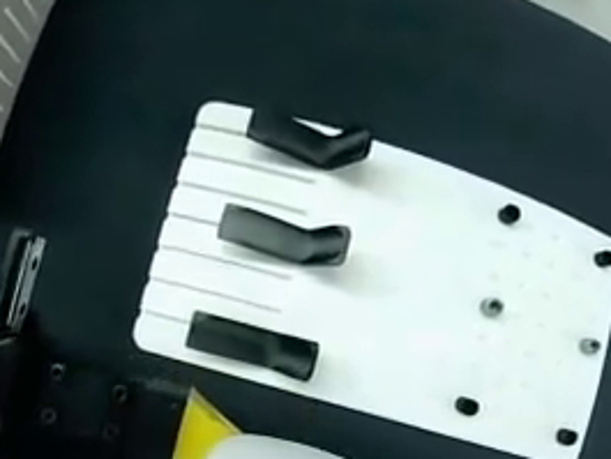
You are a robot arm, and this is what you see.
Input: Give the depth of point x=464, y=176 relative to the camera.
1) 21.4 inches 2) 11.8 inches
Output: 2)
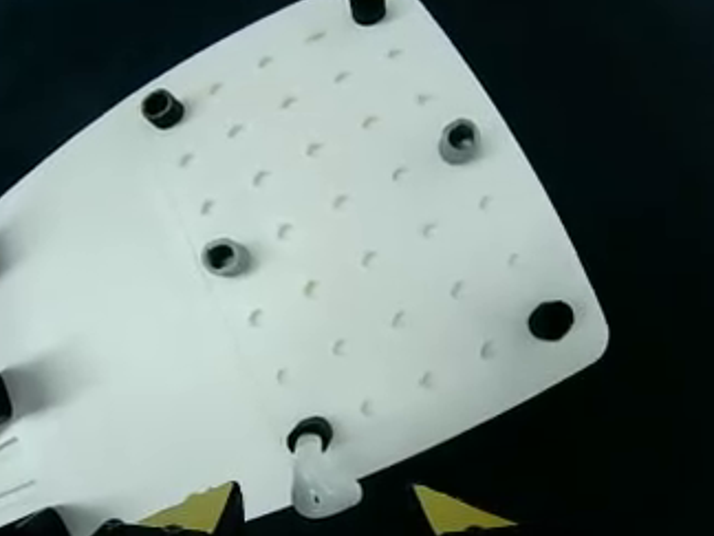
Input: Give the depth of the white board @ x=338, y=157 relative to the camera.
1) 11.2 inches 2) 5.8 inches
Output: 2)
